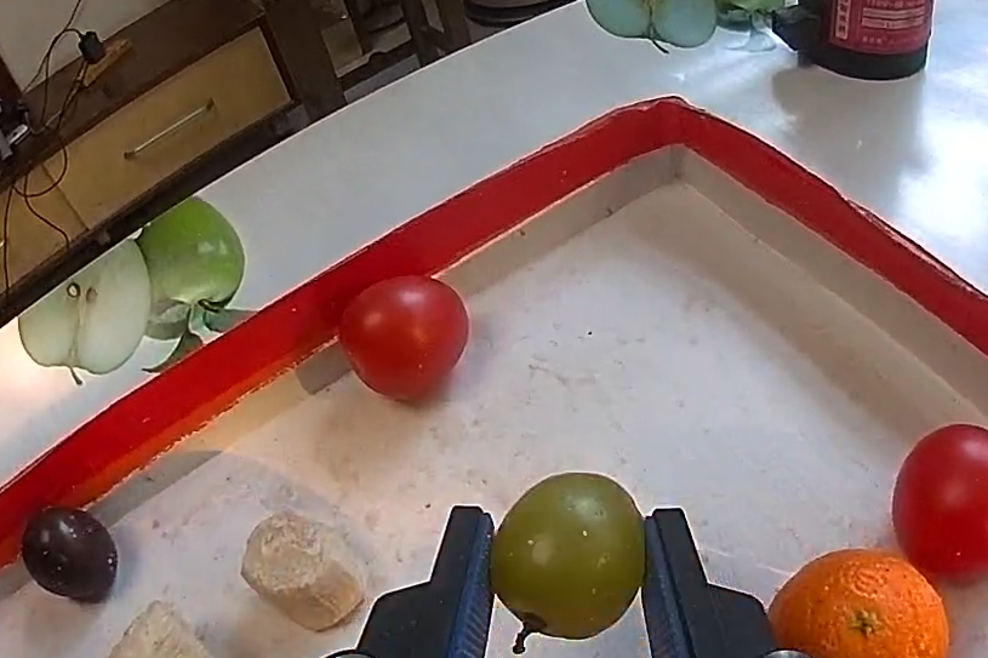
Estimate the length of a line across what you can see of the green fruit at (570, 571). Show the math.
Real size ~ 2.7 cm
Edge pixels: (551, 477), (584, 637)
Size in pixels = sqrt((584 - 551)**2 + (637 - 477)**2) = 163 px
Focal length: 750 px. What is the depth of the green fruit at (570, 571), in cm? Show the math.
Distance = focal length * real size / size in pixels = 750 * 2.7 / 163 = 12.4 cm
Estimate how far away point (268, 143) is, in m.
1.673
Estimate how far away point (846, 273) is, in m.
0.195
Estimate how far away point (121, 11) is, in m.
1.586
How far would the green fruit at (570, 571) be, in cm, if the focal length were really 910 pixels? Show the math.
Distance = focal length * real size / size in pixels = 910 * 2.7 / 163 = 15.1 cm
